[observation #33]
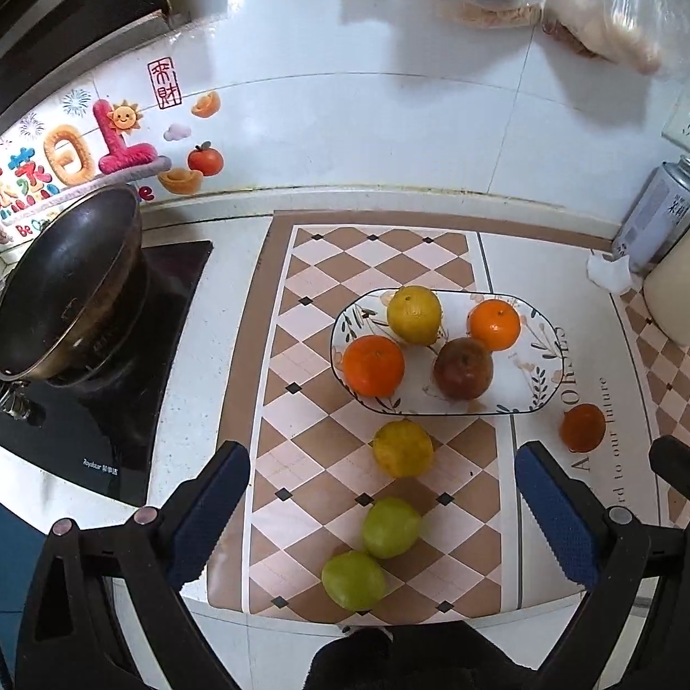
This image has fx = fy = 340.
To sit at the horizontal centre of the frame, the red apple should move right.
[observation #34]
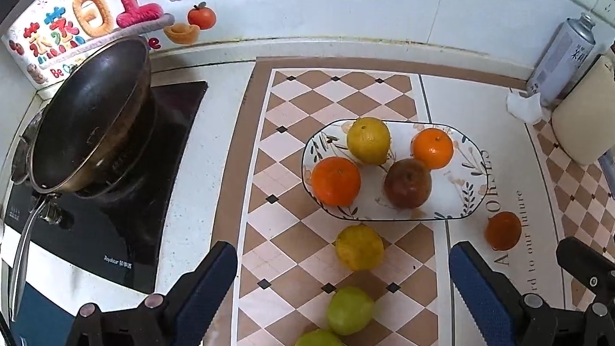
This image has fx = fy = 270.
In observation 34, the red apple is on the left.
